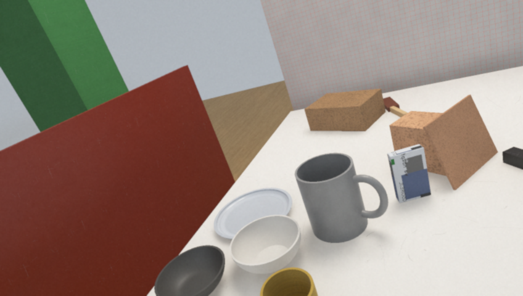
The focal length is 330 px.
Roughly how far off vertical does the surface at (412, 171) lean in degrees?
0 degrees
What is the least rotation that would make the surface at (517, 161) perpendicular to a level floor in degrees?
0 degrees
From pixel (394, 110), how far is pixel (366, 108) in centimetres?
7.7 centimetres
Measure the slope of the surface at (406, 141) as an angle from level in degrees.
90 degrees
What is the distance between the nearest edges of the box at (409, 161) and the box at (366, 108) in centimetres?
26.6 centimetres
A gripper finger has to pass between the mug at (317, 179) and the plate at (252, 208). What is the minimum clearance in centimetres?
4.5 centimetres
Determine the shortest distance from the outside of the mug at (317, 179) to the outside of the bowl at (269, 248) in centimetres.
1.9 centimetres
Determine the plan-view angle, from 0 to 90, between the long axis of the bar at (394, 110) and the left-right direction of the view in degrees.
84 degrees
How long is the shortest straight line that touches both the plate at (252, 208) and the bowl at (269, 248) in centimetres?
1.3 centimetres
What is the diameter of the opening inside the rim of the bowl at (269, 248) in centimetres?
9.2 centimetres
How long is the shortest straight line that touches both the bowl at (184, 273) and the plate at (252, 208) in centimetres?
4.2 centimetres
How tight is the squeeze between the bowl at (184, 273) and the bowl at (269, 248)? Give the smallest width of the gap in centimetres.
0.9 centimetres
